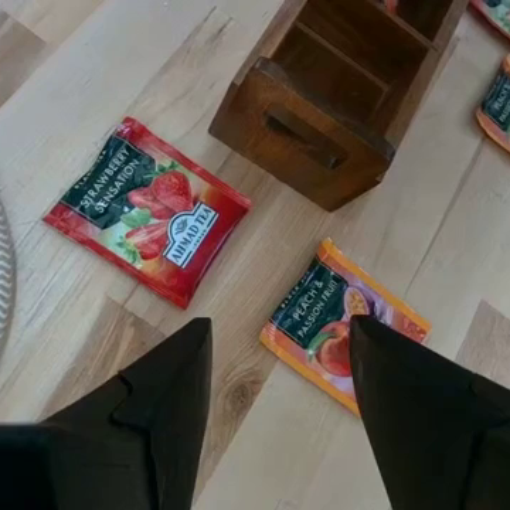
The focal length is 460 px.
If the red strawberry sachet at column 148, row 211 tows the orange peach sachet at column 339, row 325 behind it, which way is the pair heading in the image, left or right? Left
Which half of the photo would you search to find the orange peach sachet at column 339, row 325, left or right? Right
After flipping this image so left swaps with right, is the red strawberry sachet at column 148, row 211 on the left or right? Right
